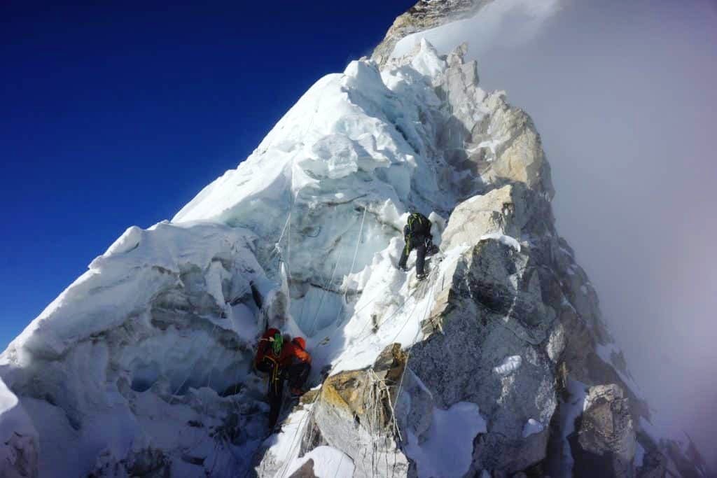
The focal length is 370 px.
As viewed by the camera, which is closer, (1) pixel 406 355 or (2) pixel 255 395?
(1) pixel 406 355

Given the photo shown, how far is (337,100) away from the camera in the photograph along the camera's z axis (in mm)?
13555

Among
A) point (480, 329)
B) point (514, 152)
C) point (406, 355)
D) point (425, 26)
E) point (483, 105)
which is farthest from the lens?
point (425, 26)

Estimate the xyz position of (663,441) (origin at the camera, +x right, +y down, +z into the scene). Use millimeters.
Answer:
(8601, 5727, 10516)

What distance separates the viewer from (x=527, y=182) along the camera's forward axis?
17.7m

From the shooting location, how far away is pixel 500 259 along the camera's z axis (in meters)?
7.18

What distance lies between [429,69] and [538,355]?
22028mm

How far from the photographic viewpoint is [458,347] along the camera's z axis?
6348mm

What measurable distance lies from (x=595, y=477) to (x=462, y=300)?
415 centimetres

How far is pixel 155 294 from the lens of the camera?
6887 millimetres

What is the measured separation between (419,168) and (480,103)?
1194 cm

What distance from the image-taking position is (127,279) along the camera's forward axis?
21.2 feet

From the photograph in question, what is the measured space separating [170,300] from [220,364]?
1.57 metres

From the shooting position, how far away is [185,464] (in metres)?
5.90

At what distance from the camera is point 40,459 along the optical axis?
4.75 metres

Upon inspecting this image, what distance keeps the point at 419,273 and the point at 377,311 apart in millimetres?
1175

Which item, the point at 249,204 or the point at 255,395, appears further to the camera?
the point at 249,204

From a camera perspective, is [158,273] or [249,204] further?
[249,204]

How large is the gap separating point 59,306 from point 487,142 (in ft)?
65.4

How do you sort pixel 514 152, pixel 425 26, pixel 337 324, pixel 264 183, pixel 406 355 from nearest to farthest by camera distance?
1. pixel 406 355
2. pixel 337 324
3. pixel 264 183
4. pixel 514 152
5. pixel 425 26

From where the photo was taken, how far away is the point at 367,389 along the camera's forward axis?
5.07 m

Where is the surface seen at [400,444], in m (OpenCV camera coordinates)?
(0.57, 2.75, 4.98)

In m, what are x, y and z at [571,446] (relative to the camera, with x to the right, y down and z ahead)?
(3.95, 3.85, 6.91)
